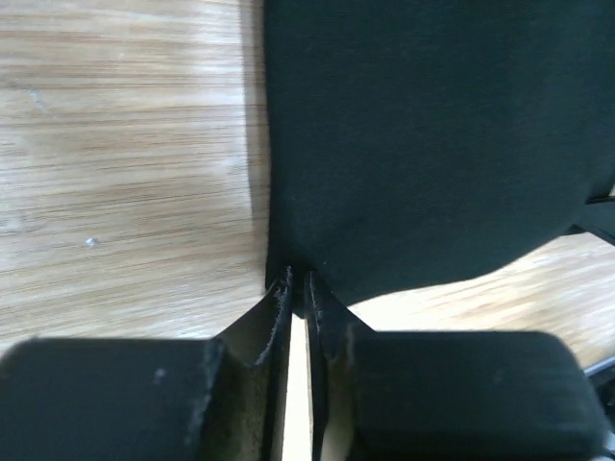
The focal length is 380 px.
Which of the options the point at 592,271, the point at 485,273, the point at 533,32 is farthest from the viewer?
the point at 592,271

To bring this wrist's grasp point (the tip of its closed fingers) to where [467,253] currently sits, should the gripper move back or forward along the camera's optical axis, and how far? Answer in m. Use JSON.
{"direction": "forward", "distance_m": 0.031}

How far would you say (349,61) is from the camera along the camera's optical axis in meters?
0.124

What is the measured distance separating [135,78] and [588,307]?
0.342m

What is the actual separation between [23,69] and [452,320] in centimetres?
22.2

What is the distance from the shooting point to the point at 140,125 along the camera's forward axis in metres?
0.113

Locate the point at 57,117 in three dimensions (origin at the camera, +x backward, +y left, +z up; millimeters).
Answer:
(-104, 70, 32)

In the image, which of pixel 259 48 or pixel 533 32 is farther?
pixel 533 32

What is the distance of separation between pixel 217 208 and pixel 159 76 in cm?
4.6

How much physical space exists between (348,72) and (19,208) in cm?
10.9

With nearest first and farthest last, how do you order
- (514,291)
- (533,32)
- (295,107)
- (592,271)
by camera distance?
(295,107) → (533,32) → (514,291) → (592,271)

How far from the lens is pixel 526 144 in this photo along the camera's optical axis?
0.557 feet

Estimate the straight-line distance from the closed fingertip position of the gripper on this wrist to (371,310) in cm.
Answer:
5.6

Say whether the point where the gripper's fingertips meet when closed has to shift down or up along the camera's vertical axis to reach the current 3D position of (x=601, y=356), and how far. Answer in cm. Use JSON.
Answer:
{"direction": "down", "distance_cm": 9.6}

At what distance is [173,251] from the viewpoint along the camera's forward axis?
0.133 m

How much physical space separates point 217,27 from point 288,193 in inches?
2.21

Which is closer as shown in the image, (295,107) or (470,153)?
(295,107)

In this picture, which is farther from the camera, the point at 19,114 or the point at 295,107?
the point at 295,107

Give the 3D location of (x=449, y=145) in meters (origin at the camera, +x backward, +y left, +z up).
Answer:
(-0.152, -0.057, 0.035)

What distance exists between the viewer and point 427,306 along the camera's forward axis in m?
0.205

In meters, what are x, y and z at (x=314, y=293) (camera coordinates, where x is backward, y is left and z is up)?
(-0.117, -0.002, -0.019)

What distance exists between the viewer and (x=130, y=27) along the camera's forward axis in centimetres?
10.2

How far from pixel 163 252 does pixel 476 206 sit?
0.439ft

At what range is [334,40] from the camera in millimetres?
119

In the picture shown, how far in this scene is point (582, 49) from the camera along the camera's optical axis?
0.163 m

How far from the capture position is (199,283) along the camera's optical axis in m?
0.142

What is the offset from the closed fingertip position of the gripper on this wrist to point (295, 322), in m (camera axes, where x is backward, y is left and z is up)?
(-0.020, 0.002, -0.022)
